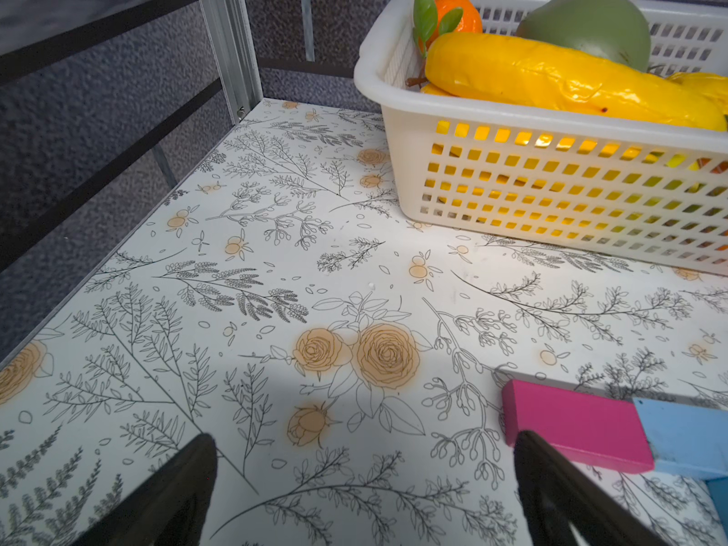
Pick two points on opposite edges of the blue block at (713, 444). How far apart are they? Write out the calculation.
Physical span: about 3.4 cm
Opposite edges: (708, 479), (718, 410)
Span in the image = sqrt((718 - 708)^2 + (479 - 410)^2) = 70 px
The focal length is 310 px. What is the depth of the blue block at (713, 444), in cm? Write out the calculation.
Depth = focal length * physical span / span in the image = 310 * 3.4 / 70 = 15.1 cm
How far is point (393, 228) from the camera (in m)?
0.25
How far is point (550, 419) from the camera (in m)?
0.15
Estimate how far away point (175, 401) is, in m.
0.16
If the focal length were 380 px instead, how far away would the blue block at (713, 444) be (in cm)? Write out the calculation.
Depth = focal length * physical span / span in the image = 380 * 3.4 / 70 = 18.5 cm
